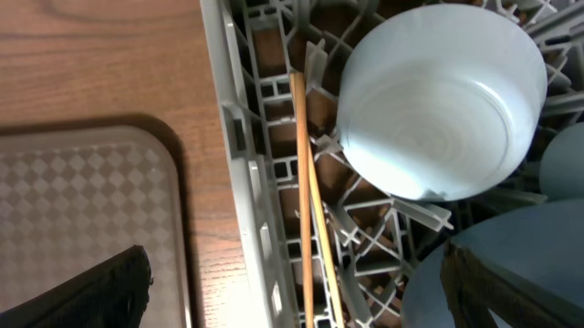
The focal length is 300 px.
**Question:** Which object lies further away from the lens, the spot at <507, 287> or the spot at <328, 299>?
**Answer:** the spot at <328, 299>

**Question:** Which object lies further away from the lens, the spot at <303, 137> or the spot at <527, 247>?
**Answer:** the spot at <303, 137>

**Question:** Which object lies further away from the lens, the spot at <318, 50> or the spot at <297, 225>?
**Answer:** the spot at <297, 225>

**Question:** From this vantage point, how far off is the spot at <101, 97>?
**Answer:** 26.5 cm

